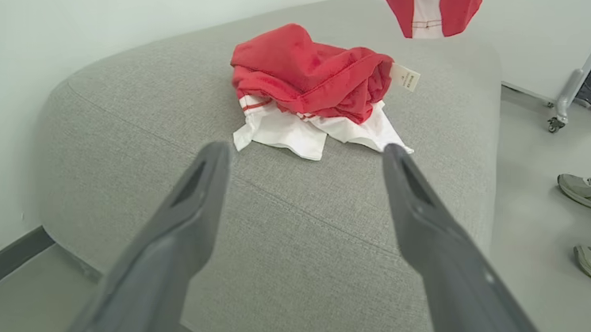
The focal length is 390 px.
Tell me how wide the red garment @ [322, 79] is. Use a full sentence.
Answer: The red garment @ [322, 79] has a width of 0.074 meters.
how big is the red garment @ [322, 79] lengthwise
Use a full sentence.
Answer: The true length of the red garment @ [322, 79], not its pixel size, is 0.170 meters.
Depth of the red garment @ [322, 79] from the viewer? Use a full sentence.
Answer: Relative to the camera, the red garment @ [322, 79] sits at a depth of 0.371 meters.
